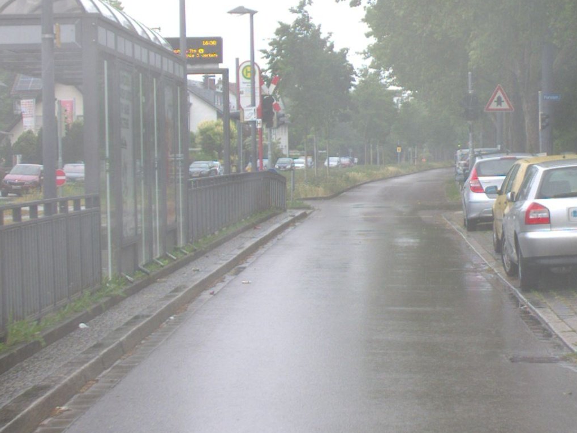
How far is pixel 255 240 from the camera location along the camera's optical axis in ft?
104

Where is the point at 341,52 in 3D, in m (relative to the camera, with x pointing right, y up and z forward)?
(2.01, 6.12, 72.98)

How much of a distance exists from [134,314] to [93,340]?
2352 millimetres

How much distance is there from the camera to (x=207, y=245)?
85.3ft

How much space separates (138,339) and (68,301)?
25.0 inches

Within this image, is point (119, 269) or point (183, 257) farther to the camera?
point (183, 257)

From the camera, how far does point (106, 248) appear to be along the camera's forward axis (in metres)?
17.2

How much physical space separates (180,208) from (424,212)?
91.3 ft

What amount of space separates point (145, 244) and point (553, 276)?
14.7 feet

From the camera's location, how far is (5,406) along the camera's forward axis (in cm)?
1089

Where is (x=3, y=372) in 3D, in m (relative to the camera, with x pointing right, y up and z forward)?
(-1.74, -0.95, 11.97)

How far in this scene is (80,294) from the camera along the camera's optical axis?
15667mm

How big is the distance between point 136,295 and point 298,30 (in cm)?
5557

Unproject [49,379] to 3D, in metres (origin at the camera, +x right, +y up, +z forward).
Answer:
(-1.52, -1.03, 12.43)

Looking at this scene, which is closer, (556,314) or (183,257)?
(556,314)

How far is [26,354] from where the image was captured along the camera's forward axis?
12762 mm

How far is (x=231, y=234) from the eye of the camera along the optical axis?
3029cm

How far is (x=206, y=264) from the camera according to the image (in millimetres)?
24856

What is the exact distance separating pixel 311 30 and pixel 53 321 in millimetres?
59282

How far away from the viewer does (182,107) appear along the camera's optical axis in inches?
925
